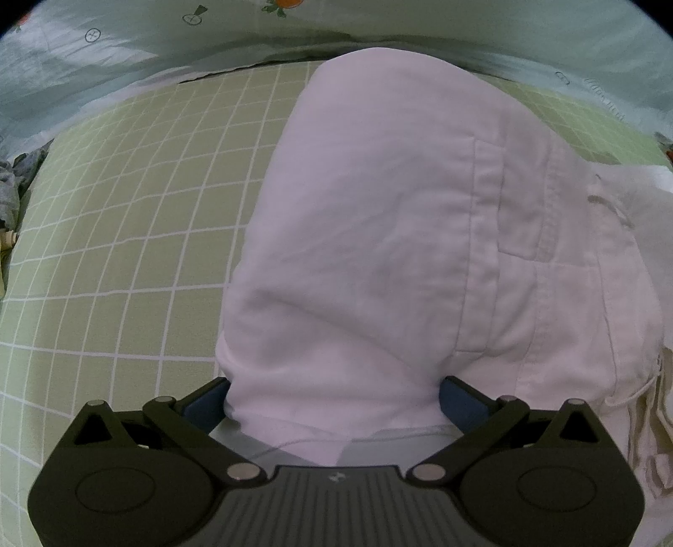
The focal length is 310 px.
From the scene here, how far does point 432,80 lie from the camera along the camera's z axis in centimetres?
13.7

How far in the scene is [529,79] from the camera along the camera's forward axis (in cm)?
31.8

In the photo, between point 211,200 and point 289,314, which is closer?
point 289,314

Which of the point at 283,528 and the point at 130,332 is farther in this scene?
the point at 130,332

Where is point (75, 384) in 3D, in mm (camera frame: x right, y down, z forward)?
(-172, 53, 151)

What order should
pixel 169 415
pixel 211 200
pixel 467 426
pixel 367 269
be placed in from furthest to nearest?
pixel 211 200
pixel 367 269
pixel 467 426
pixel 169 415

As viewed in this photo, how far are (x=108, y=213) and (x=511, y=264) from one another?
0.302 metres

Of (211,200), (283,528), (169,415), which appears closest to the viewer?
(283,528)

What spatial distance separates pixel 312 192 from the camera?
0.130m

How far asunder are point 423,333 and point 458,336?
0.056ft

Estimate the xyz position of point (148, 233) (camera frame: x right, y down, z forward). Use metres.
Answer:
(-0.137, -0.053, 0.201)

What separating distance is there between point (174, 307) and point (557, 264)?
0.219 metres

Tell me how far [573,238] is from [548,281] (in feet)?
0.112

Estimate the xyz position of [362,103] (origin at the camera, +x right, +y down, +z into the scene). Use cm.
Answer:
(1.5, -10.5, 13.9)

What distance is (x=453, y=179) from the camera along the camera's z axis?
132mm

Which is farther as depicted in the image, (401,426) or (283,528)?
(401,426)

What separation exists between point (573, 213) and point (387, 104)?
0.395 feet

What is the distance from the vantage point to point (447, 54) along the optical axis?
0.313 metres

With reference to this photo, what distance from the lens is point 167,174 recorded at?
23.0 cm

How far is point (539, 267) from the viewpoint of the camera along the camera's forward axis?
0.440ft

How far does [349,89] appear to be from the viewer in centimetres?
14.2

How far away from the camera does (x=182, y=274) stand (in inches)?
7.19

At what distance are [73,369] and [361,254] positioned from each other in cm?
20.1
